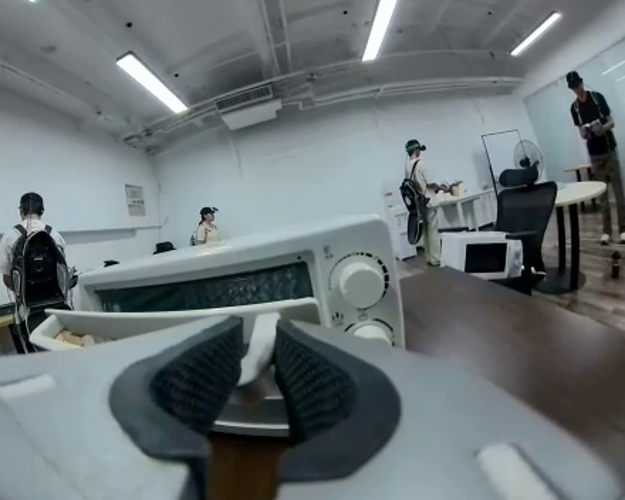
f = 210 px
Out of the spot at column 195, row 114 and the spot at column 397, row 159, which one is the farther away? the spot at column 397, row 159
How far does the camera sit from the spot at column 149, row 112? 2.38 metres
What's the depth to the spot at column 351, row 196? 3.62 metres
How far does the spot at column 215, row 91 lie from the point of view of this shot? 2.72 metres
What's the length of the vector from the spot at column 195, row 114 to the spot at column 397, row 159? 3.52 metres
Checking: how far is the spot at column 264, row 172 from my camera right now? 3.52 metres
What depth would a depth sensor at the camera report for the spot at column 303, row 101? 3.02 metres
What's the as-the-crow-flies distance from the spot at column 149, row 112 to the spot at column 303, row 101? 2.60 metres
